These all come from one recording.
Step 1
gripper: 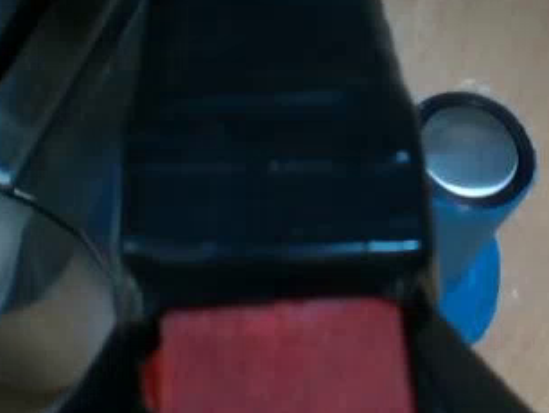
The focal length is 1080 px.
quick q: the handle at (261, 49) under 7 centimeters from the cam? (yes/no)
no

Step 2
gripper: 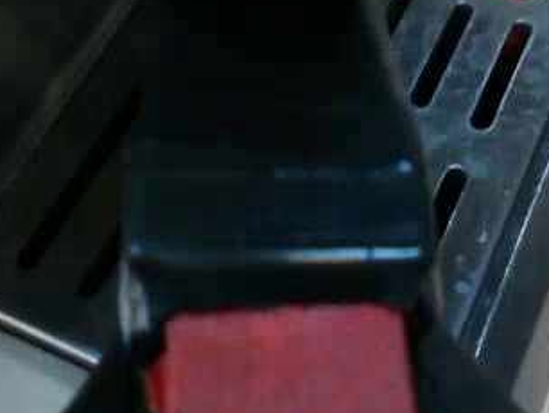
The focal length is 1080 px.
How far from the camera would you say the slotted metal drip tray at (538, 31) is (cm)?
about 27.7 centimeters

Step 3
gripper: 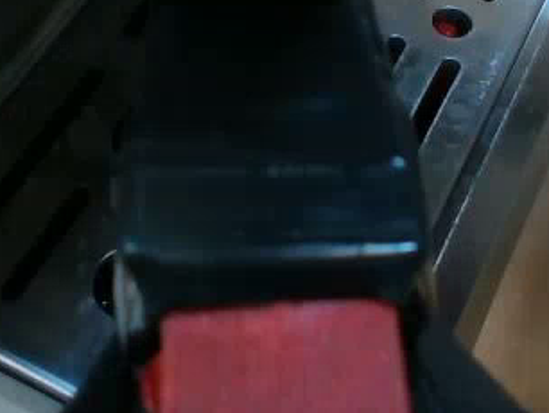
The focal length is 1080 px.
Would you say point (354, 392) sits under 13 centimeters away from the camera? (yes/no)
yes

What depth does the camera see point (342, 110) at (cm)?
about 9.4 centimeters

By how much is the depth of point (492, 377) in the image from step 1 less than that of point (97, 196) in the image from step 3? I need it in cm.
15.6 centimeters

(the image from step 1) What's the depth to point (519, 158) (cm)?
about 19.4 centimeters

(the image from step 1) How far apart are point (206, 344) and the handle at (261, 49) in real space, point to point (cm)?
about 2.7 centimeters

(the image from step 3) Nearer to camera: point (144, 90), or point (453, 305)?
point (144, 90)

